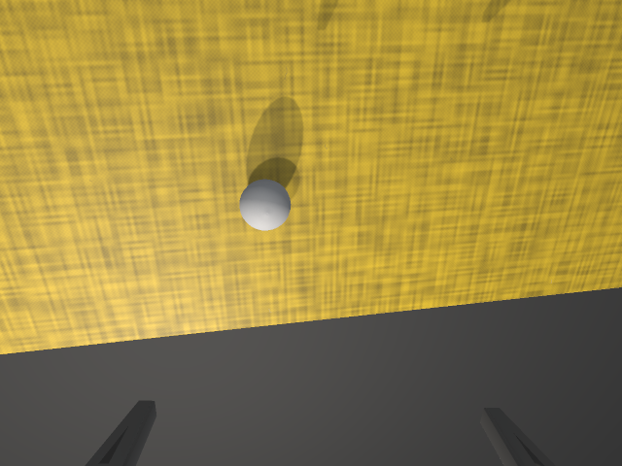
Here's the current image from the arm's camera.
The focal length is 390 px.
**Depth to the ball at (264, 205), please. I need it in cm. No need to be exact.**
28 cm.

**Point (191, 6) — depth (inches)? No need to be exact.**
10 in.

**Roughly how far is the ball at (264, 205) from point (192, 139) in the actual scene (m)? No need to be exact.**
0.08 m.

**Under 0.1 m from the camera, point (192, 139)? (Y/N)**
N.

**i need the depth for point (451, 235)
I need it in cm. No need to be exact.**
37 cm.

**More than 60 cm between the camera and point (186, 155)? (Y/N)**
N.

